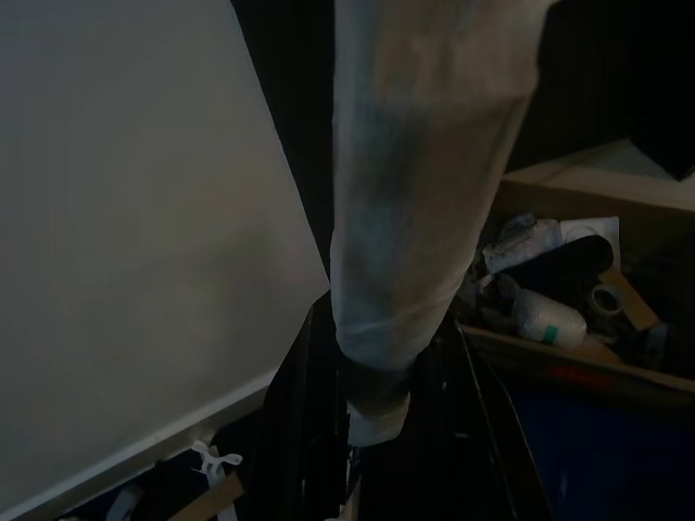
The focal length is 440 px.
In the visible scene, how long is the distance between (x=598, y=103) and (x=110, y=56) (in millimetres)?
895

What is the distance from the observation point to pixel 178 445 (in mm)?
821

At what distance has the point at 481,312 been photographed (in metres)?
0.793

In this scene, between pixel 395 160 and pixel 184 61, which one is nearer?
pixel 395 160

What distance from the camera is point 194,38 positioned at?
0.313 metres

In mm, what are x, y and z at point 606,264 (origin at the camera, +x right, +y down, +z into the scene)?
(423, 4, 714)

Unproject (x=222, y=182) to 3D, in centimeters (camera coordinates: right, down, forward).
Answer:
(-12.3, -7.7, 42.5)

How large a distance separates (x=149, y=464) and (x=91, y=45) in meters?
0.782

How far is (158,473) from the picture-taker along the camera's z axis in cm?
82.7

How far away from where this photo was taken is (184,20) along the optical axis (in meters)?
0.301

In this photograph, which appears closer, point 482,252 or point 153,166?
point 153,166

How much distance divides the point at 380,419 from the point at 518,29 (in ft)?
0.254

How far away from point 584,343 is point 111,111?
27.81 inches

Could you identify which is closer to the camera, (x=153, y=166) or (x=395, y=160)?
(x=395, y=160)

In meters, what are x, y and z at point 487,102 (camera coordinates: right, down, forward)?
(0.023, -0.026, 0.071)

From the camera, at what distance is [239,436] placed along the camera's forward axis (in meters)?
0.831

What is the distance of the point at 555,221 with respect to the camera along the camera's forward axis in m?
0.811

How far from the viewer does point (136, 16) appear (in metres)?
0.287

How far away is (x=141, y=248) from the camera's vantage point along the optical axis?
1.444 feet

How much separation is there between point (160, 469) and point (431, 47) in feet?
3.131

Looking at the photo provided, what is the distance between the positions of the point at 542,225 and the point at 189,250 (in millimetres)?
644

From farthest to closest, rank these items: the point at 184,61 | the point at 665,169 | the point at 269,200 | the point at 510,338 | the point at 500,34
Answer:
the point at 665,169 > the point at 510,338 > the point at 269,200 > the point at 184,61 > the point at 500,34

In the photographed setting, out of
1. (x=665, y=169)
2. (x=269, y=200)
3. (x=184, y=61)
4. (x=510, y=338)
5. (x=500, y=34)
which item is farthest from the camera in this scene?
(x=665, y=169)
